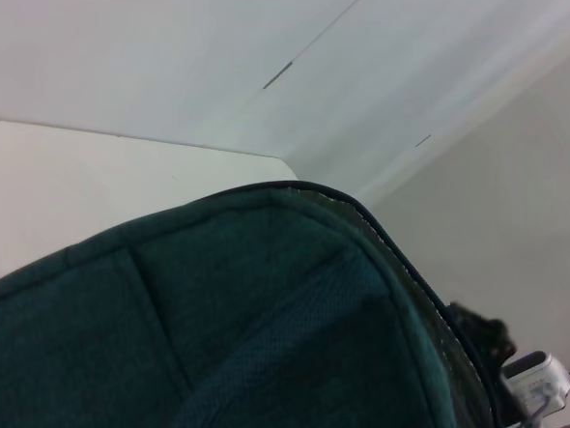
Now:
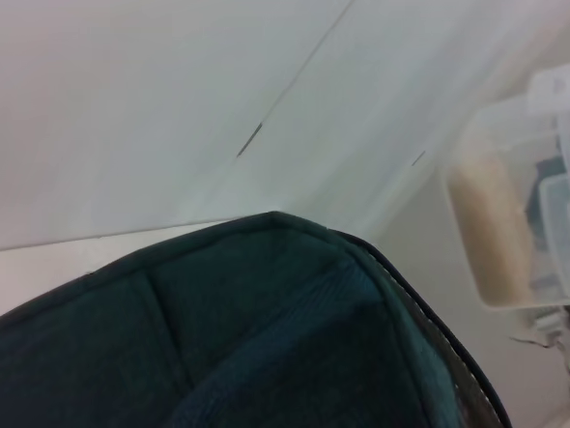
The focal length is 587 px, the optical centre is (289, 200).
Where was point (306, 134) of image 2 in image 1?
[329, 85]
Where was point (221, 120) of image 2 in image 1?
[257, 47]
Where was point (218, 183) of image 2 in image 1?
[238, 112]
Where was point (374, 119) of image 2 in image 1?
[394, 86]
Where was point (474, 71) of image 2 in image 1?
[498, 62]
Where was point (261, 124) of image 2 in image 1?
[291, 61]
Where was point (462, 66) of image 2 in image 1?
[488, 54]
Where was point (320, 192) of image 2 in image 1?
[326, 149]
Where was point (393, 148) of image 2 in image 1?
[404, 122]
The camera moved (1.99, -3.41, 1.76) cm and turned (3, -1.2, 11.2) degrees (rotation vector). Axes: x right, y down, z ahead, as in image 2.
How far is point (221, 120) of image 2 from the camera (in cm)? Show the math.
In image 1: (257, 47)
Lens distortion: small
With the camera's turn undone = (257, 47) rotated by (-3, 1.2, -11.2) degrees = (244, 87)
Parallax in y = 87 − 120 = -33 px
Pixels from centre = 87 − 200 = -113 px
Depth = (focal length × move down − pixels from centre × move ahead) ÷ parallax = (587 × (-3.41) − (-113) × 1.76) ÷ (-33) = (-2001.67 − (-198.88)) ÷ (-33) = -1802.79 ÷ (-33) = 54.6 cm
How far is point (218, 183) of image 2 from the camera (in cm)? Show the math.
In image 1: (238, 112)
Lens distortion: small
With the camera's turn undone = (238, 112) rotated by (-3, 1.2, -11.2) degrees = (238, 153)
Parallax in y = 153 − 183 = -30 px
Pixels from centre = 153 − 200 = -47 px
Depth = (focal length × move down − pixels from centre × move ahead) ÷ parallax = (587 × (-3.41) − (-47) × 1.76) ÷ (-30) = (-2001.67 − (-82.72)) ÷ (-30) = -1918.95 ÷ (-30) = 64.0 cm
